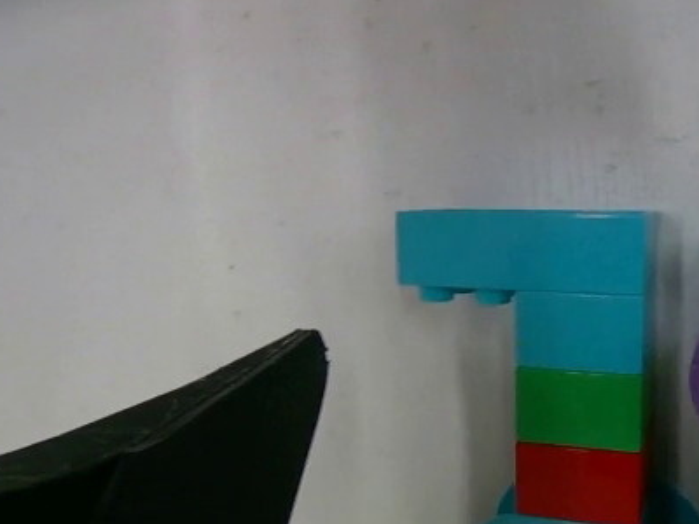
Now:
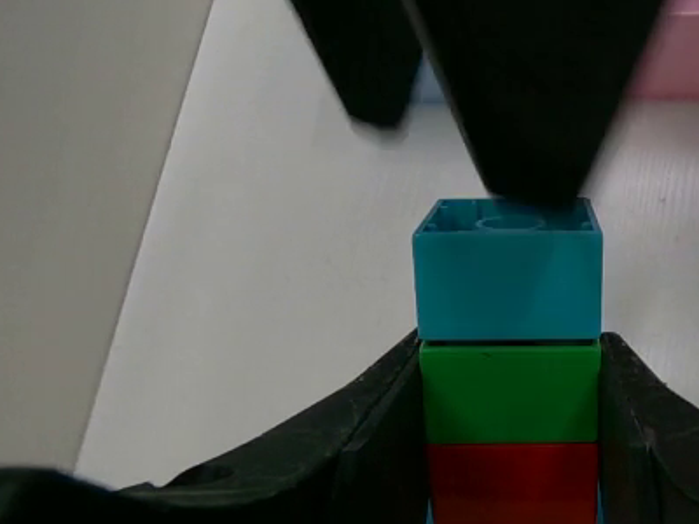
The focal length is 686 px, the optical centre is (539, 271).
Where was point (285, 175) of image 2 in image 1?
out of view
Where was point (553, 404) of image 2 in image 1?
moved
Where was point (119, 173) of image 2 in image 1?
out of view
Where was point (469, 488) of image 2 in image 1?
moved
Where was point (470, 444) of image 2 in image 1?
moved
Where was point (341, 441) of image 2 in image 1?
on the gripper
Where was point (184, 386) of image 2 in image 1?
out of view
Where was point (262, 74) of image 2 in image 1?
out of view
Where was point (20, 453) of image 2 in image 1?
out of view
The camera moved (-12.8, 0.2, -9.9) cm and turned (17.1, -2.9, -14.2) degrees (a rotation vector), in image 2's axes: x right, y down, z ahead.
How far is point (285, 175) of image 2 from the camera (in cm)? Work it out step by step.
In image 1: out of view, so can't triangulate
Estimated depth ≈ 41.0 cm
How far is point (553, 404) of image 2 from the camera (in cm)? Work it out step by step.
In image 1: it moved, so can't triangulate
Estimated depth ≈ 12.5 cm
